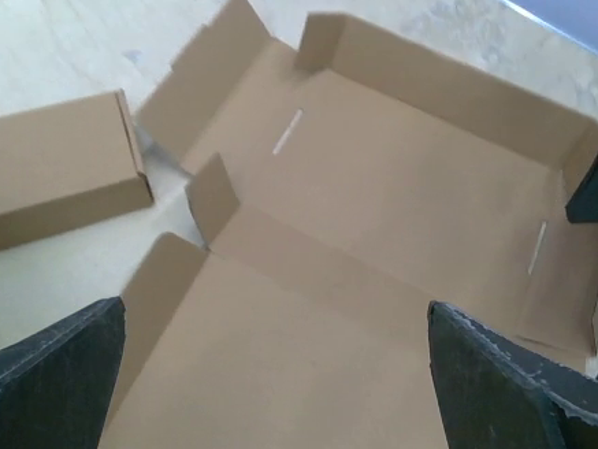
Operator: I want the depth gap: how far behind point (17, 435) is point (435, 244)?
Robot: 0.383m
Operator: point (115, 71) vs point (490, 426), which is further away
Robot: point (115, 71)
Operator: Which one is closer to the lens, point (481, 440) or point (229, 286), in this image?
Robot: point (481, 440)
